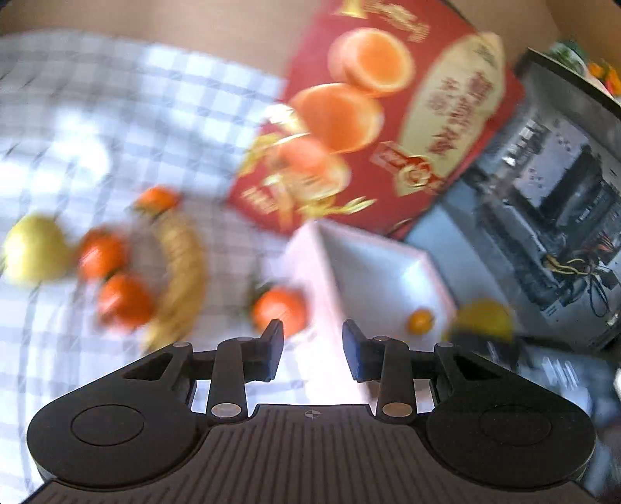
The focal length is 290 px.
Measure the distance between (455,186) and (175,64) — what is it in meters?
0.45

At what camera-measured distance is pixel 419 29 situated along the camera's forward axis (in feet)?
0.69

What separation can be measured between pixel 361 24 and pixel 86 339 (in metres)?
0.36

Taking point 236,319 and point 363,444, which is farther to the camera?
point 236,319

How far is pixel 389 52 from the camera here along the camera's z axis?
223 mm

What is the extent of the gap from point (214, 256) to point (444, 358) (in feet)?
0.85

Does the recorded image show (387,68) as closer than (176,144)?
Yes

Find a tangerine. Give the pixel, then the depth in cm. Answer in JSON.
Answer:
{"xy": [280, 310], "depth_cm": 24.3}

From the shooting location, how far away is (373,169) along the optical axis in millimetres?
304

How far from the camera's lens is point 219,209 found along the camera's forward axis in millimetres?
343

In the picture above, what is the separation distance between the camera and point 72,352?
0.504 ft

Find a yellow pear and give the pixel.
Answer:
(35, 252)

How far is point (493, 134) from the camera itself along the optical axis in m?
0.31

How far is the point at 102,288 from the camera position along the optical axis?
0.17m

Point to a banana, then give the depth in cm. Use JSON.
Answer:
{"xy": [183, 271], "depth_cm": 22.2}

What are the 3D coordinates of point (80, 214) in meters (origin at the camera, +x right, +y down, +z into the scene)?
(-0.240, -0.043, 0.229)

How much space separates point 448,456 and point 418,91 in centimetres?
30.5

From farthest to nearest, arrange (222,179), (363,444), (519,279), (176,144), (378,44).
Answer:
(519,279) > (222,179) > (176,144) > (378,44) > (363,444)

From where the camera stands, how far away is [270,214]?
1.127ft

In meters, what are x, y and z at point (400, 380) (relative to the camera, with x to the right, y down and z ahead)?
(0.024, 0.034, 0.071)

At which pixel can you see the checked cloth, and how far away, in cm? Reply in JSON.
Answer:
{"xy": [117, 116], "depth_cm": 23.1}
